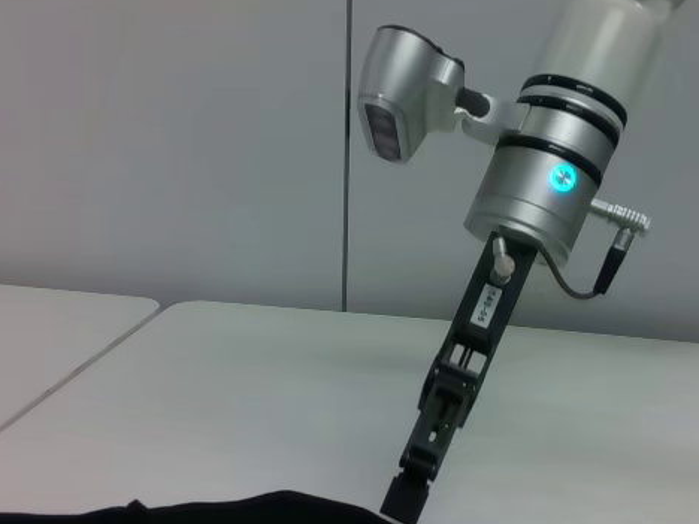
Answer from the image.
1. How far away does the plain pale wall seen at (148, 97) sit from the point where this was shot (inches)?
Approx. 31.6 in.
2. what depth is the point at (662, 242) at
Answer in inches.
Approx. 30.1 in.
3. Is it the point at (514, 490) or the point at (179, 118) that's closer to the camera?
The point at (514, 490).
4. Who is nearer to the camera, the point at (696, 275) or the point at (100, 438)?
The point at (100, 438).
